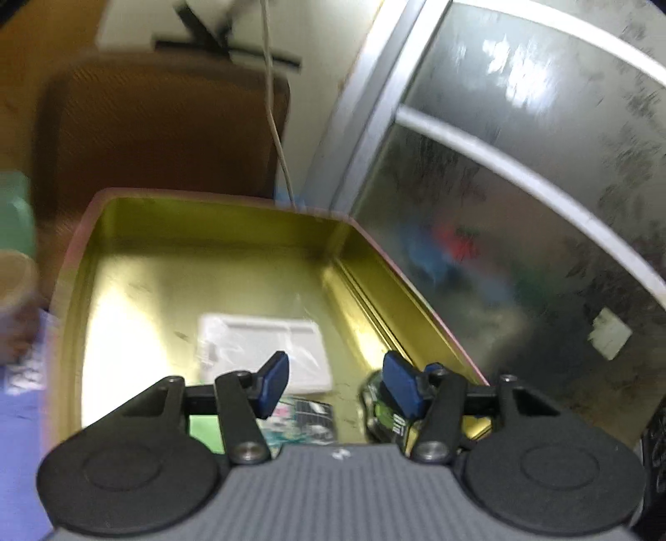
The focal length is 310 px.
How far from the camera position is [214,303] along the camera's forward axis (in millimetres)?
278

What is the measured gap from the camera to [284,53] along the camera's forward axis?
14.53 inches

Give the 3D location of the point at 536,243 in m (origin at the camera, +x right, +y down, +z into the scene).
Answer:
(0.273, -0.059, 0.369)

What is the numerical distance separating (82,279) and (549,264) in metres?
0.51

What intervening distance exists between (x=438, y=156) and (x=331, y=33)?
0.28 metres

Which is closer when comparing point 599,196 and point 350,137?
point 599,196

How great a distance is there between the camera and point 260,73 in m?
0.35

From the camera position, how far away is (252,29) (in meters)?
0.31

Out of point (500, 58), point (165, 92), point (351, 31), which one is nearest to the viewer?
point (165, 92)

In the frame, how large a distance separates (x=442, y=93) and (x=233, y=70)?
0.32 metres

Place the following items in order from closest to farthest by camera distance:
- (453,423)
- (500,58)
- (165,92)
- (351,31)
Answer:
(453,423) < (165,92) < (500,58) < (351,31)

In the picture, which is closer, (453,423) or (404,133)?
(453,423)

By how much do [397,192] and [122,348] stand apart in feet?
1.52

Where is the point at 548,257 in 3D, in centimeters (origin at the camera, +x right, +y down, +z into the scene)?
(28.8, -3.9, 35.9)

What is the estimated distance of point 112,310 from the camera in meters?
0.21

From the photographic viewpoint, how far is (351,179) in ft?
1.84

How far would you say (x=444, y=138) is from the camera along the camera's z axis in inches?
16.93

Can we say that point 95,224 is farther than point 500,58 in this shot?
No

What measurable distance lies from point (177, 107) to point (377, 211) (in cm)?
37.8

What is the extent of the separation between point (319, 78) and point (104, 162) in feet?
1.19

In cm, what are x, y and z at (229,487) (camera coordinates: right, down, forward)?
(-2.1, 3.9, 4.8)

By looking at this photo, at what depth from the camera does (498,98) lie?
35.5cm

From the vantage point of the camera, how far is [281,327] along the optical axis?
0.808 ft
